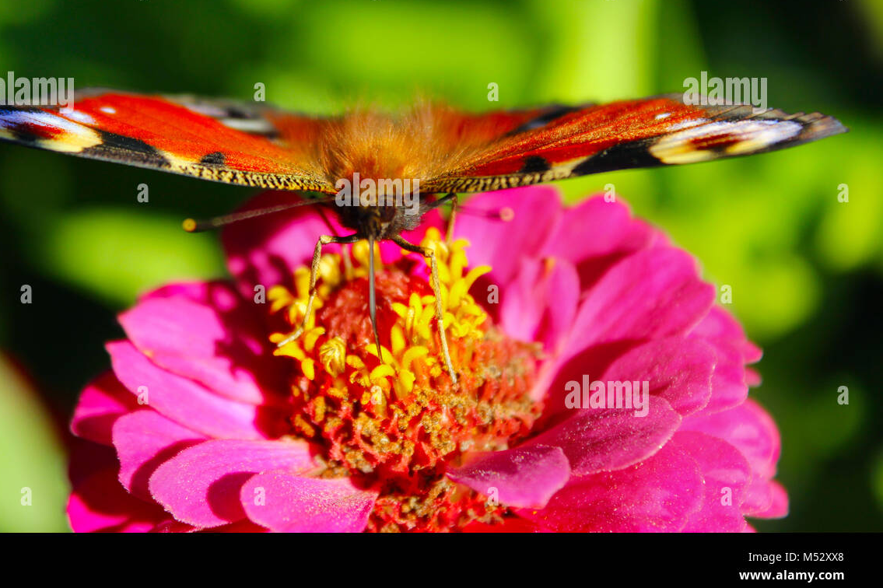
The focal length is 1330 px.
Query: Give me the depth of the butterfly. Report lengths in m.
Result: About 0.082 m
